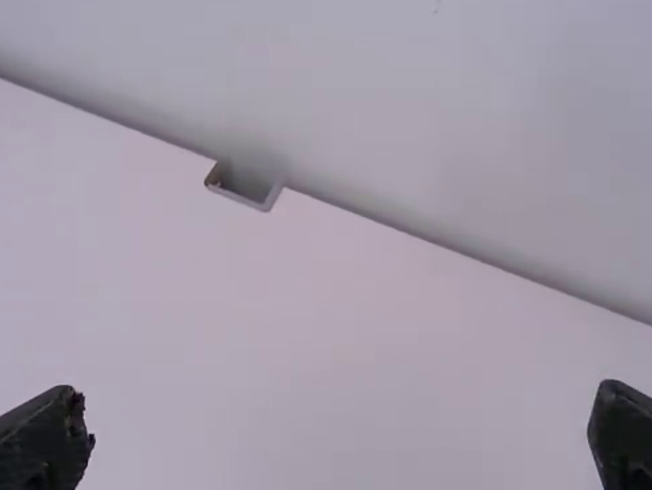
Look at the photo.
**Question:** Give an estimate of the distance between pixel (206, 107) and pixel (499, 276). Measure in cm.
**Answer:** 29.0 cm

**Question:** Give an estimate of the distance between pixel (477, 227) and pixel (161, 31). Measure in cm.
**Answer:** 29.9 cm

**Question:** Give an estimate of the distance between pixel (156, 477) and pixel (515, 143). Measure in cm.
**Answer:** 32.4 cm

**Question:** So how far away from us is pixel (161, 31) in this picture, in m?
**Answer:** 0.398 m

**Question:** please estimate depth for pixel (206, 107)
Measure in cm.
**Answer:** 45.0 cm

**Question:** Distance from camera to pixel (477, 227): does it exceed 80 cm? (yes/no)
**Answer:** no

